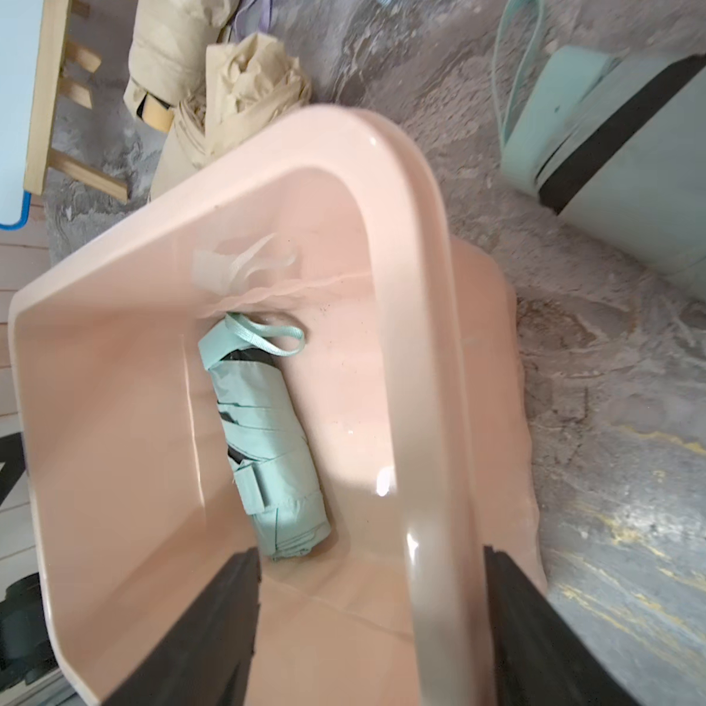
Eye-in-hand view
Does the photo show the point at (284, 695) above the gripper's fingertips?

no

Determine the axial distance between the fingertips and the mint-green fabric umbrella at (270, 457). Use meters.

0.145

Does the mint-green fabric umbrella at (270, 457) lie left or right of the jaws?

left

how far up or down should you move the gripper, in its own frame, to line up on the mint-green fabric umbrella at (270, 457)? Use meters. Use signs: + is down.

0.093

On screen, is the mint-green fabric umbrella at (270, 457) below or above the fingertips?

above

